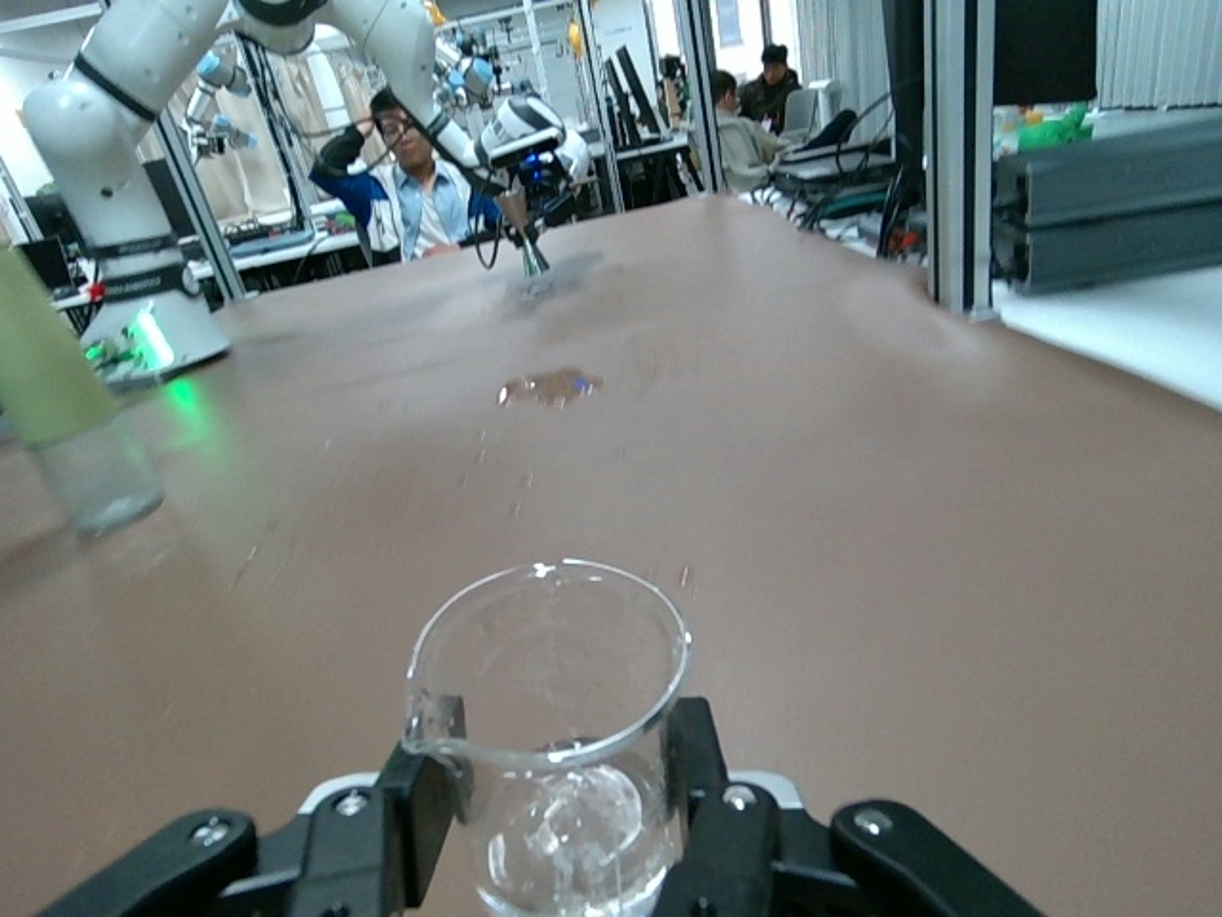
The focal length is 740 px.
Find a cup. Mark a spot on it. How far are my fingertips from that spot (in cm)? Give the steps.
Where the fingertips would meet: at (566, 730), depth: about 16.4 cm
Cup: at (550, 717), depth: about 17.3 cm
Forward = object depth - fingertip depth = 17.3 - 16.4 = 0.9 cm
Right of the fingertips: about -0.4 cm
Down from the fingertips: about 0.0 cm
Total distance = sqrt(forward^2 + right^2 + down^2) = sqrt(0.9^2 + (-0.4)^2 + 0.0^2) = 1.0 cm
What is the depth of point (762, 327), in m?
0.765
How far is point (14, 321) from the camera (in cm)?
53.5
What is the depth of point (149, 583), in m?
0.513
